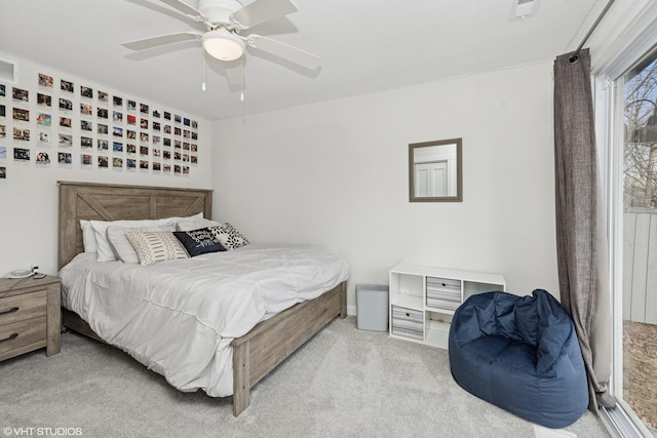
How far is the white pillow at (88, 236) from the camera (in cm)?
278.1
